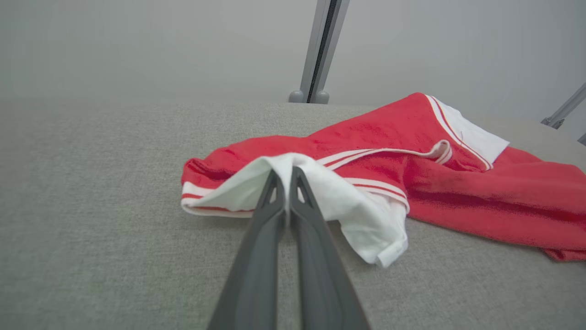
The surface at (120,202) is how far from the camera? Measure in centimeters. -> I'd estimate 15.8 cm.
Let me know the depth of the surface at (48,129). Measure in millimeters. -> Estimated at 208 mm.
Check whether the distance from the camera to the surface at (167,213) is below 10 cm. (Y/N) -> N.
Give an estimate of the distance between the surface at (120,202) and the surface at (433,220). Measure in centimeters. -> About 23.7 cm apart.
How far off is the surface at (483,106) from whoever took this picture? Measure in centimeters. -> The depth is 74.5 cm.
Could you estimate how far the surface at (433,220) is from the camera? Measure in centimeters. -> 17.8 cm or so.
